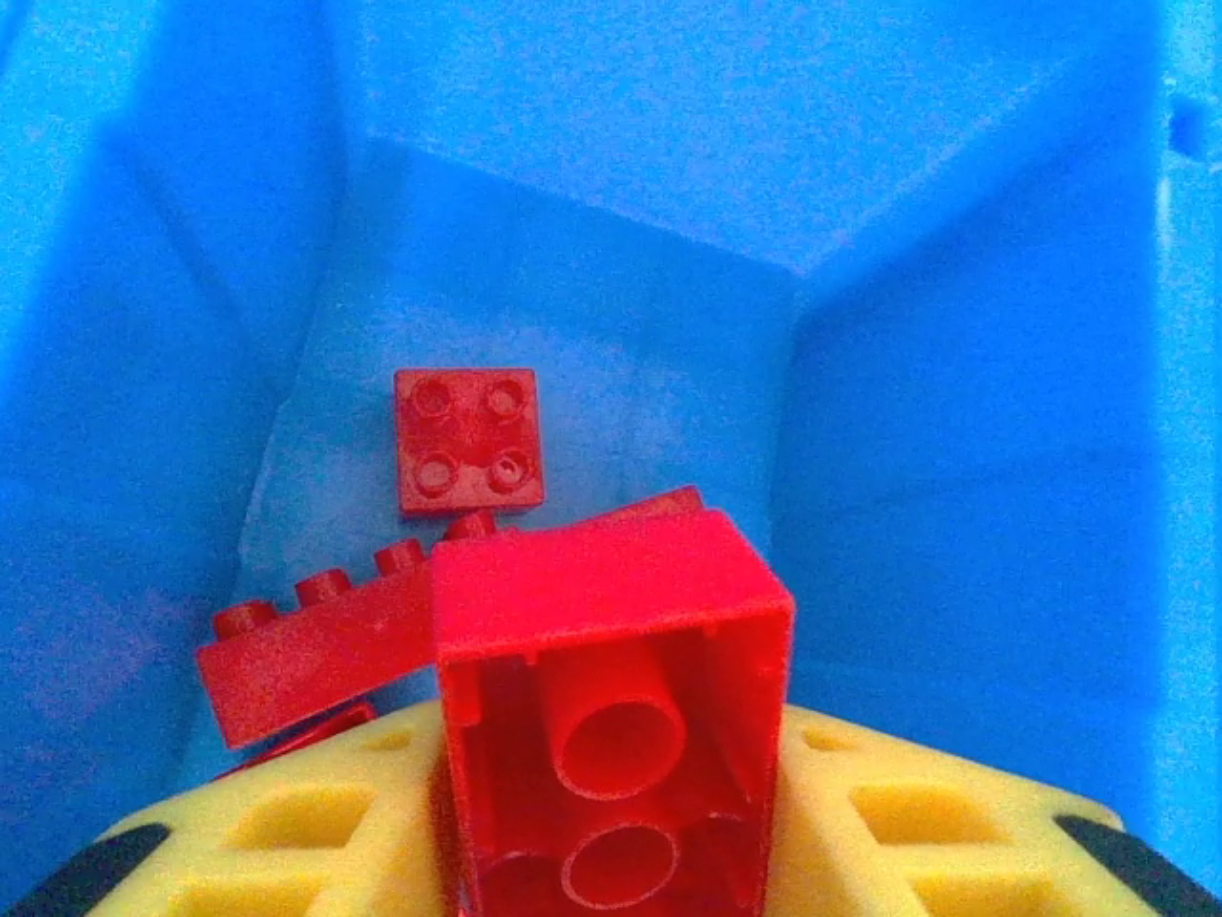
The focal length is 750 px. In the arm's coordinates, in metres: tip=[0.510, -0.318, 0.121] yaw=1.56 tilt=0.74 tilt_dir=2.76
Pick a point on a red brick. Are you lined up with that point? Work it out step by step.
Red brick: at (608, 652)
Going straight down, the gripper lands at: (606, 744)
Error right in the picture ≈ -0.007 m
Error up in the picture ≈ 0.012 m
Picture right, in the arm's axes = (cos(yaw), sin(yaw)) = (cos(1.56), sin(1.56)) = (0.011, 1.000)
Picture up, in the arm's axes = (-sin(yaw), cos(yaw)) = (-1.000, 0.011)
Move = error right * picture right + error up * picture up = -0.007 * (0.011, 1.000) + 0.012 * (-1.000, 0.011) = (-0.012, -0.007) m
Target = tip + move = (0.510, -0.318) + (-0.012, -0.007) = (0.498, -0.325) m
Distance to move = sqrt((-0.012)^2 + (-0.007)^2) = 0.014 m
Lined up (within 0.02 m)? 0.014 < 0.02, so yes
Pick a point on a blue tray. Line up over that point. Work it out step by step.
Blue tray: at (955, 383)
Going straight down, the gripper lands at: (606, 744)
Error right in the picture ≈ 0.080 m
Error up in the picture ≈ 0.061 m
Picture right, in the arm's axes = (cos(yaw), sin(yaw)) = (cos(1.56), sin(1.56)) = (0.011, 1.000)
Picture up, in the arm's axes = (-sin(yaw), cos(yaw)) = (-1.000, 0.011)
Move = error right * picture right + error up * picture up = 0.080 * (0.011, 1.000) + 0.061 * (-1.000, 0.011) = (-0.060, 0.081) m
Target = tip + move = (0.510, -0.318) + (-0.060, 0.081) = (0.450, -0.237) m
Distance to move = sqrt((-0.060)^2 + 0.081^2) = 0.101 m
Already lined up (within 0.02 m)? 0.101 >= 0.02, so no
